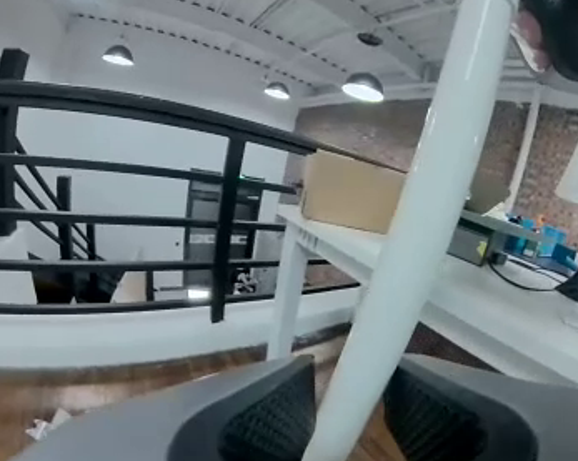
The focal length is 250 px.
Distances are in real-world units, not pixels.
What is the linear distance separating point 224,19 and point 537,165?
16.288 ft

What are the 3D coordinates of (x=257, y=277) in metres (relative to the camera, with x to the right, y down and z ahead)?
(-0.934, 1.344, 7.326)

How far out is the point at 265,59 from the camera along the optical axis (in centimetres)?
509.9

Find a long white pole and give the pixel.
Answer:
(430,185)

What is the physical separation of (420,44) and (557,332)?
4.071 m

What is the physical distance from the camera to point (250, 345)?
46.87 inches

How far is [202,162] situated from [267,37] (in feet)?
10.026

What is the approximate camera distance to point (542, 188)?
6.316ft

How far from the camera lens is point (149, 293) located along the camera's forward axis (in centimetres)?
503.7

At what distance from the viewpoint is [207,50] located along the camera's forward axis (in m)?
4.934

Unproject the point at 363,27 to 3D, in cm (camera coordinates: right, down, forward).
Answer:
(81.1, -255.1, 253.7)

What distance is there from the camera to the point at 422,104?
337.5cm

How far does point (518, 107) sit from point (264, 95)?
5406mm

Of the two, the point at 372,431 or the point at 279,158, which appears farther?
the point at 279,158

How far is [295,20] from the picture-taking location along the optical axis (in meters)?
3.223

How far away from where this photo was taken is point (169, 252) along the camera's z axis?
5.991m

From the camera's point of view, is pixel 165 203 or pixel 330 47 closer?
pixel 330 47

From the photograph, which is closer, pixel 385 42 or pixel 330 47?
pixel 385 42
